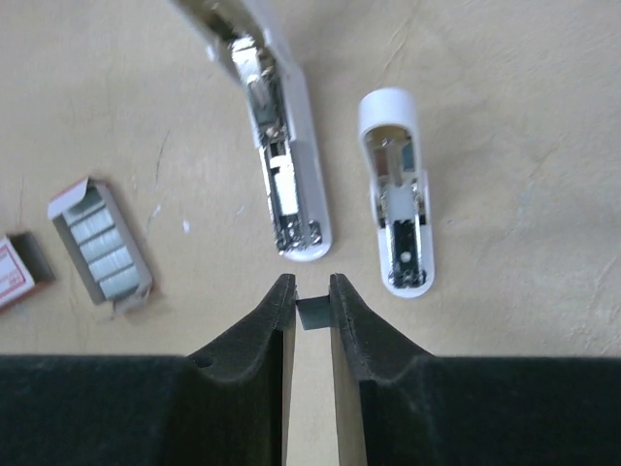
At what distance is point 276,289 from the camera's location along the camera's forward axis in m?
0.125

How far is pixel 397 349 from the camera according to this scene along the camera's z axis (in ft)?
0.264

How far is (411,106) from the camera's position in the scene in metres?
0.154

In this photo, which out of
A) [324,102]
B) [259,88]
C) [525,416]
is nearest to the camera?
[525,416]

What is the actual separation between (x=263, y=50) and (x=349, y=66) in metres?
0.053

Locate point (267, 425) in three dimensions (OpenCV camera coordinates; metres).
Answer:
(-0.007, 0.029, 0.064)

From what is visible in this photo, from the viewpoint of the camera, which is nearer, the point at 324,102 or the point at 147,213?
the point at 324,102

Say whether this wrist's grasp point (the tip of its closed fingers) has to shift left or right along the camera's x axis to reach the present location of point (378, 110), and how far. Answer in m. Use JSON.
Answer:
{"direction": "right", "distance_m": 0.024}

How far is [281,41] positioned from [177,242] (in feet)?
0.444

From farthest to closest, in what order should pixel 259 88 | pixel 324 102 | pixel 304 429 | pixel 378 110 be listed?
pixel 304 429 → pixel 324 102 → pixel 259 88 → pixel 378 110

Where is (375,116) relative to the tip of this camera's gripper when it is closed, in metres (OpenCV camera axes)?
(0.023, -0.060, 0.004)

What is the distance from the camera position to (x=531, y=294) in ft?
0.698

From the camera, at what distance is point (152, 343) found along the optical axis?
10.88 inches

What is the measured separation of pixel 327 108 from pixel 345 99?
1.1cm

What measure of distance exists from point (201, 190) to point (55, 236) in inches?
4.49

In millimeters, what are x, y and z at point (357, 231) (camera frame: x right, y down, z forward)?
(26, -1, 230)

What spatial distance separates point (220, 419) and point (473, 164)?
0.195 meters

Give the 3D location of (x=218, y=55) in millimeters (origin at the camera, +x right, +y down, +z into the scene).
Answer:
(-39, -76, 182)

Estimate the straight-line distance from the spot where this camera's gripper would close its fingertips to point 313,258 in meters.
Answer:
0.080

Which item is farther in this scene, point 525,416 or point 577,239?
point 577,239

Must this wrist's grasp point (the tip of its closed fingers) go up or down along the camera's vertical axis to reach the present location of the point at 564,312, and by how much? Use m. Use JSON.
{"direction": "down", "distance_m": 0.022}

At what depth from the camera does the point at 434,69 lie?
208 mm

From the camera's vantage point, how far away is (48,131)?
0.270 metres

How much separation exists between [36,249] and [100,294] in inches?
2.42

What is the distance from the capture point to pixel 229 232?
250 mm

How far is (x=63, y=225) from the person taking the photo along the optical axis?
0.879ft

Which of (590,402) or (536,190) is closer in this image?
(590,402)
